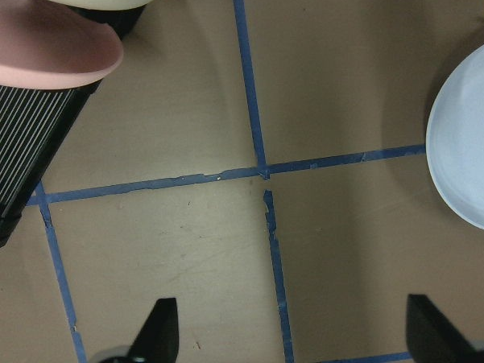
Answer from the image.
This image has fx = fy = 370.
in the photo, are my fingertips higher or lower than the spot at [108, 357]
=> Higher.
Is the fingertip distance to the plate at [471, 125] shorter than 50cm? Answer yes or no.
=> Yes.
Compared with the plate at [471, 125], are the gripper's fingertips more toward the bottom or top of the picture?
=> Bottom.
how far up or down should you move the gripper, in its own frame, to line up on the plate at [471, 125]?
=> Up 7.9cm.
